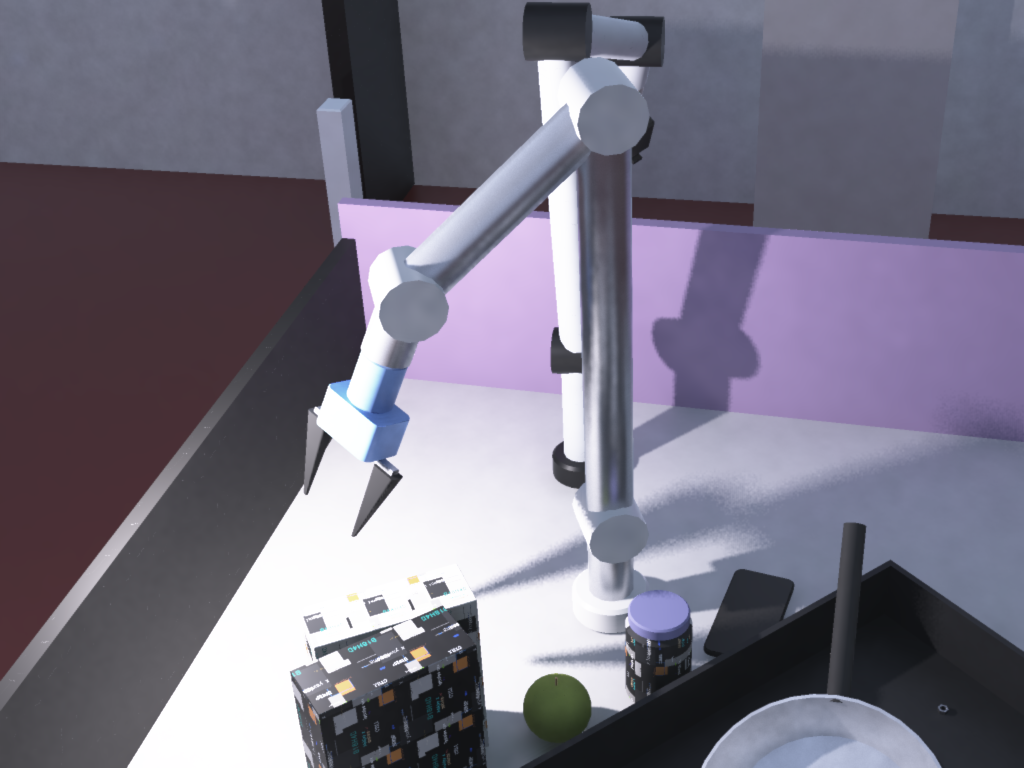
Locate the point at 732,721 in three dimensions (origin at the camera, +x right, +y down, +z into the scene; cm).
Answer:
(23.2, 35.5, 146.2)

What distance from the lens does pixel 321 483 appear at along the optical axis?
1.852m

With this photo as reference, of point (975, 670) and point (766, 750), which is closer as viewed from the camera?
point (766, 750)

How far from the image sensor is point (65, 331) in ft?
11.843

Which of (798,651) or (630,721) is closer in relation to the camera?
(630,721)

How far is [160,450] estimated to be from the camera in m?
3.137

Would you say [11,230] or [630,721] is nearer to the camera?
[630,721]

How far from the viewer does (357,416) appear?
137.7cm

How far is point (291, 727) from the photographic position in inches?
58.60

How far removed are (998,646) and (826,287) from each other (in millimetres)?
545

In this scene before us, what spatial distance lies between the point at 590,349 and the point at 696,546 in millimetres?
411

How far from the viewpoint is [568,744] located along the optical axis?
1.352 m

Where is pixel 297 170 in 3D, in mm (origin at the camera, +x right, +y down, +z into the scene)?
(-669, -666, 4331)

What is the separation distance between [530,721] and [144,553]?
1.431ft

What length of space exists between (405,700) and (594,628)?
1.229 ft

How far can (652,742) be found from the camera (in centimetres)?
142.9

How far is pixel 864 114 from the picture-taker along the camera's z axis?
3386 millimetres
